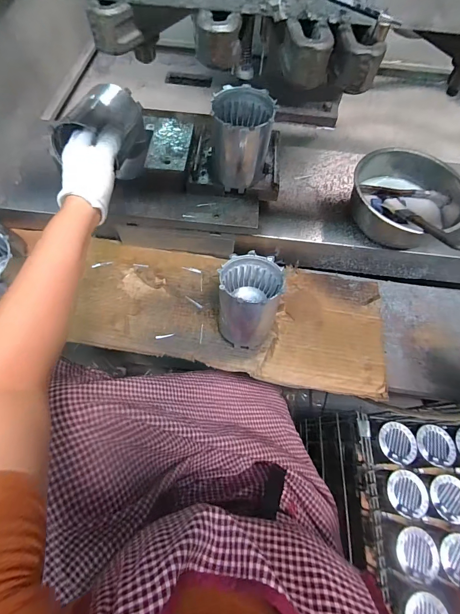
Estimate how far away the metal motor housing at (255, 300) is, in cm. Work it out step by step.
Edges: (252, 251), (252, 349)
Real size ≈ 15.3 cm
Size in pixels = 349 - 251 = 98 px
Focal length ≈ 310 px
Distance = focal length · real size / size in pixels = 310 · 15.3 / 98 = 48.4 cm
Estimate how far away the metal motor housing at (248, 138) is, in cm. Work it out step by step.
Edges: (243, 84), (243, 192)
Real size ≈ 16.9 cm
Size in pixels = 192 - 84 = 108 px
Distance = focal length · real size / size in pixels = 310 · 16.9 / 108 = 48.5 cm
